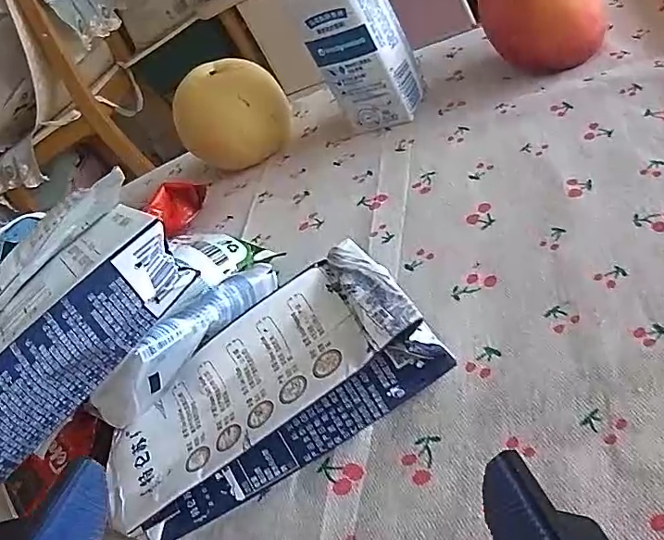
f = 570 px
<question>How far away does the point at (401, 221) sit from the point where this was shot?</question>
<answer>Approx. 27.1 centimetres.</answer>
<question>Depth reading at the point at (119, 75)?</question>
<answer>Approx. 153.0 centimetres.</answer>
<question>distance camera the point at (178, 33)</question>
<answer>Approx. 145.3 centimetres.</answer>
<question>Identify the one closer to the camera: the point at (657, 365) or the point at (456, 281).</question>
<answer>The point at (657, 365).</answer>
<question>Estimate the camera's range to the point at (547, 212).</question>
<answer>Approx. 22.8 centimetres.</answer>
